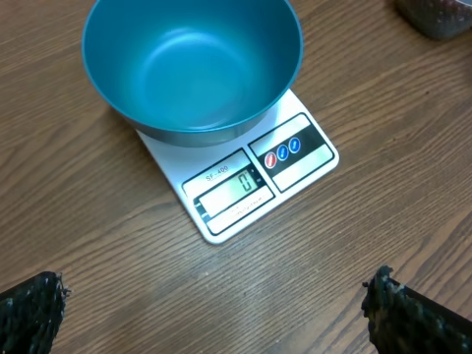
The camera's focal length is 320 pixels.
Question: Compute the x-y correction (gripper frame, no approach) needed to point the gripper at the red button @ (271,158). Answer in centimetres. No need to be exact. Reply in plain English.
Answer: To center the red button @ (271,158) on the tool axis, the gripper moves 5cm right and 4cm down.

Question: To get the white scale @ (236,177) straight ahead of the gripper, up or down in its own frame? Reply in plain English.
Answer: In the gripper's frame, pointing straight at the white scale @ (236,177) requires the gripper to move down.

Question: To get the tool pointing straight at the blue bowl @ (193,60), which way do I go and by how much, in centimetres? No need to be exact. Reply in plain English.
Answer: Relative to where the gripper currently aims, the blue bowl @ (193,60) lies 3cm left and 4cm up.

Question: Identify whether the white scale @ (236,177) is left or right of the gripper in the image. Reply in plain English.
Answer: Compared with the jaws, the white scale @ (236,177) is off to the right.

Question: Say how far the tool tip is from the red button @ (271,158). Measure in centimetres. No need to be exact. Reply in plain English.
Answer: The Euclidean distance from the gripper fingertips to the red button @ (271,158) is 22cm.

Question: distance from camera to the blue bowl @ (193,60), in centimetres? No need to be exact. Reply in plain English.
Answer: The distance between the lens and the blue bowl @ (193,60) is 31cm.

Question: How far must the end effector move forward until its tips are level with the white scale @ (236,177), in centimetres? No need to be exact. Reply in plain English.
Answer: The fingertips would draw level with the white scale @ (236,177) after a forward move of 19cm.

